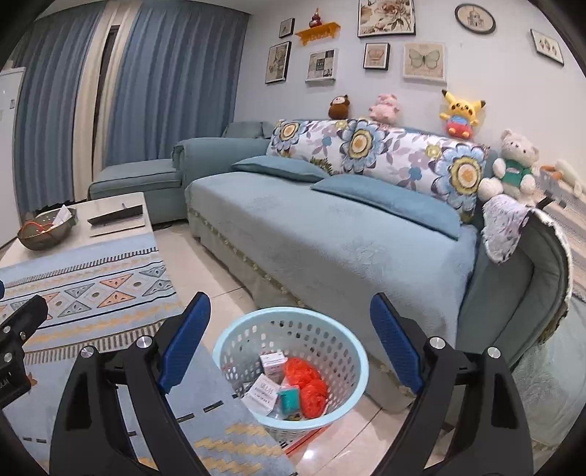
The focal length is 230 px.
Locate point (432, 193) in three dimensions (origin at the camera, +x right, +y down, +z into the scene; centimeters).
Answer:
(59.4, -18.8, 81.1)

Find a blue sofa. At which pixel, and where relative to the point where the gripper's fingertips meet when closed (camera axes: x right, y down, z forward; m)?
[330, 234], offset (0.107, -0.046, 0.508)

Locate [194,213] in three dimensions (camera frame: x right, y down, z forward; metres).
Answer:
(-0.603, -0.151, 1.303)

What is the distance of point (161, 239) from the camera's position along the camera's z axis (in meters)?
1.372

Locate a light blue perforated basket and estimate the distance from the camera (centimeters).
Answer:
[341,348], 41.6 centimeters

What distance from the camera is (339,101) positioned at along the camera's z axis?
1.341 metres

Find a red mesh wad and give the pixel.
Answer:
[306, 381]

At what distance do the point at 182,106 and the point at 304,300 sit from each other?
2.477m

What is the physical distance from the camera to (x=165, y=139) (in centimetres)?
207.0

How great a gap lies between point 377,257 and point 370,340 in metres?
0.213

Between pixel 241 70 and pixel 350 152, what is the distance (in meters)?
2.167

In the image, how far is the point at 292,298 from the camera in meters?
0.717

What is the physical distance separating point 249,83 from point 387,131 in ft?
6.407

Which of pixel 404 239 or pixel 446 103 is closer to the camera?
pixel 404 239

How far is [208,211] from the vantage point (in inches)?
43.97

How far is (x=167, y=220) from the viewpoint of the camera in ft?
5.016

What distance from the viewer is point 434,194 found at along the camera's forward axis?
0.807 m

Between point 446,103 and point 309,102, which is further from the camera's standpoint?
point 309,102

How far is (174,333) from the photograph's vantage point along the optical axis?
81mm

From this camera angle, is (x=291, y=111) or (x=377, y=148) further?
(x=291, y=111)
